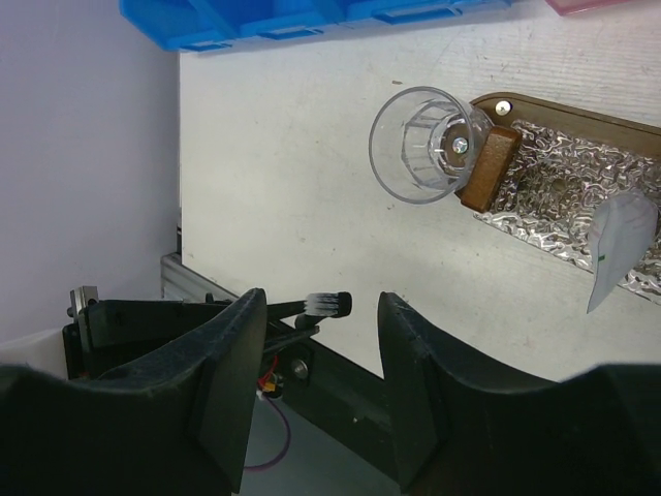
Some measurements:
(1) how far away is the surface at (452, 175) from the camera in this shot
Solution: Roughly 364 millimetres from the viewpoint.
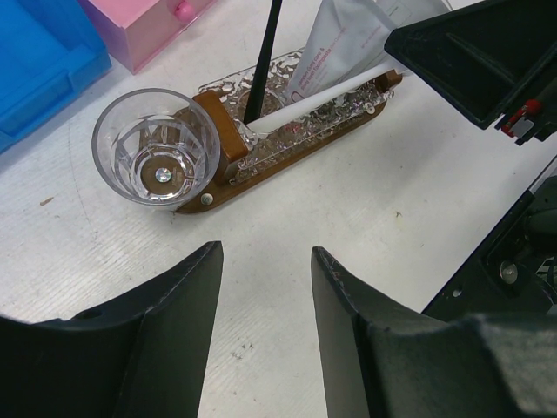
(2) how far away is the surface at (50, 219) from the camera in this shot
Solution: Roughly 310 millimetres from the viewpoint.
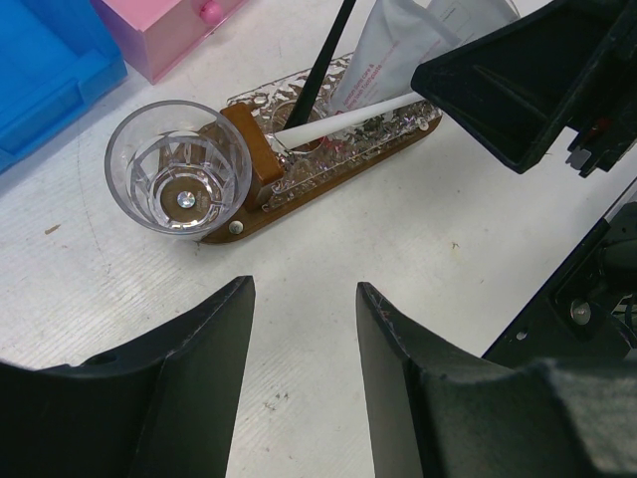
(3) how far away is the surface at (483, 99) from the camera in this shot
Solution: Roughly 181 millimetres from the viewpoint.
